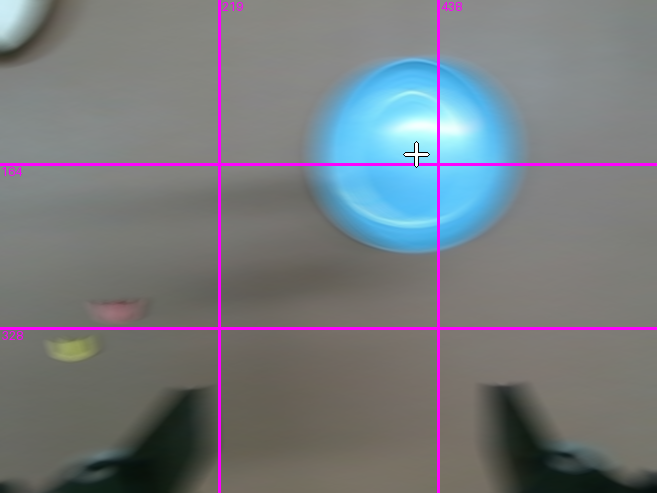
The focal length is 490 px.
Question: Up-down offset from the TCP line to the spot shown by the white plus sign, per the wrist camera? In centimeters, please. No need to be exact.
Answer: 8 up

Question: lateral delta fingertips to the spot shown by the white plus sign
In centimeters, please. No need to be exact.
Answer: 5 to the right

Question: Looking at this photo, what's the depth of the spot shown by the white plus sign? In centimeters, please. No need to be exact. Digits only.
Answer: 51

